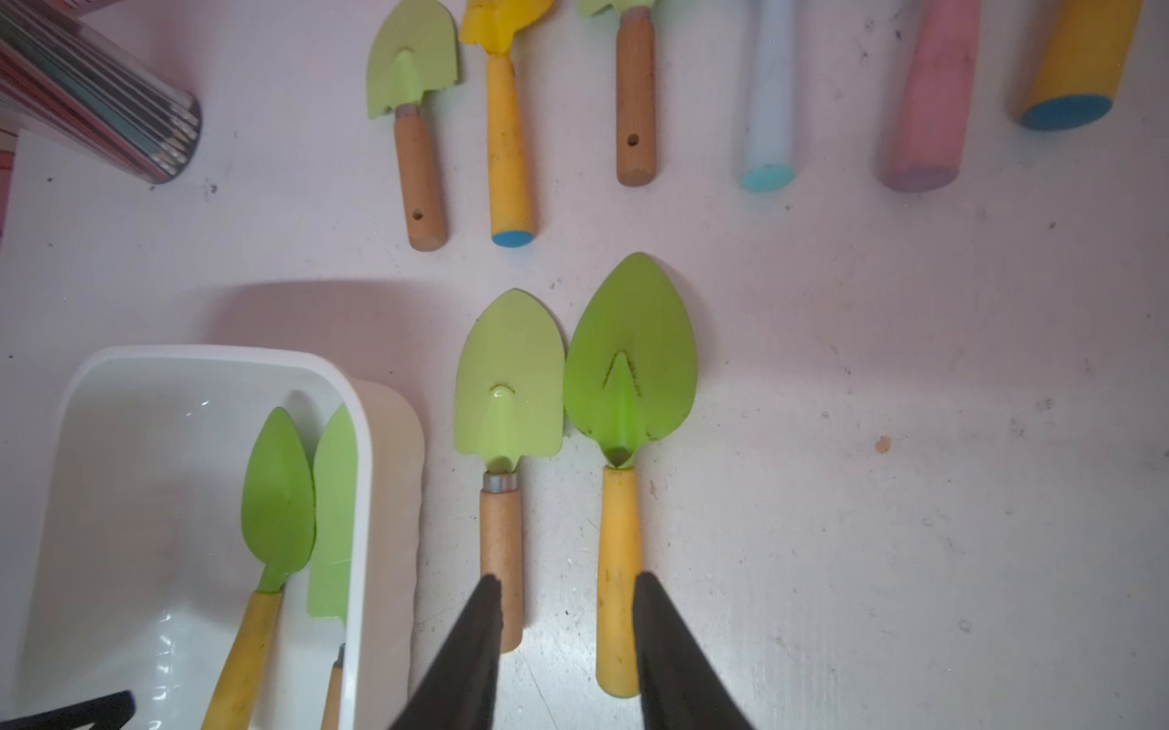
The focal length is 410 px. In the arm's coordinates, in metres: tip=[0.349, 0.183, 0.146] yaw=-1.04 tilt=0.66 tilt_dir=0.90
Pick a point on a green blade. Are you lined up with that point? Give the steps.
Green blade: at (631, 368)
Spot straight below the gripper: (627, 511)
Gap right in the picture ≈ 0.003 m
Gap up in the picture ≈ 0.066 m
Picture right, in the arm's axes = (cos(yaw), sin(yaw)) = (cos(-1.04), sin(-1.04)) = (0.506, -0.862)
Picture up, in the arm's axes = (-sin(yaw), cos(yaw)) = (0.862, 0.506)
Move = gap right · picture right + gap up · picture up = 0.003 · (0.506, -0.862) + 0.066 · (0.862, 0.506) = (0.058, 0.031) m
Target = tip + move = (0.349, 0.183) + (0.058, 0.031) = (0.407, 0.214) m
Length of the move = √(0.058² + 0.031²) = 0.066 m
Lined up (within 0.02 m)? 0.066 ≥ 0.02, so no
